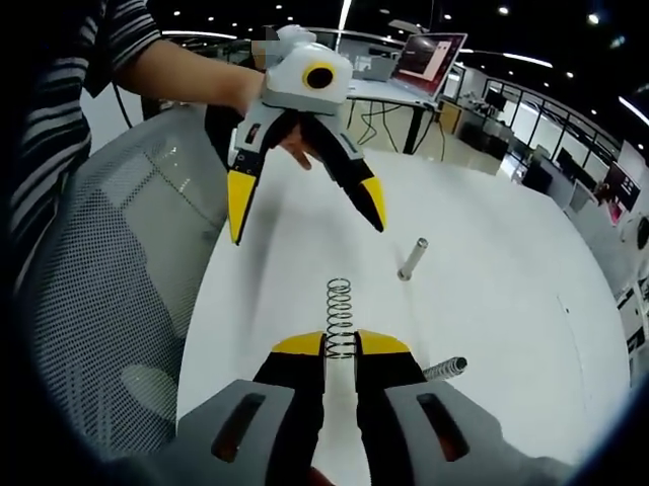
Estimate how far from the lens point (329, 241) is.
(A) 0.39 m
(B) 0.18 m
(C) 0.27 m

(C)

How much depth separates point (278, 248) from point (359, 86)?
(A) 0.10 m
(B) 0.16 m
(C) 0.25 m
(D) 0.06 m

(C)

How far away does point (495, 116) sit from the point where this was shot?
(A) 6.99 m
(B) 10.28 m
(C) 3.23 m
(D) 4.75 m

(C)

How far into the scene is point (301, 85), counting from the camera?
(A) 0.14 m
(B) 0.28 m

(A)

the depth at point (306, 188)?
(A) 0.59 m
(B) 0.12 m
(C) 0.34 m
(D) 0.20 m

(C)

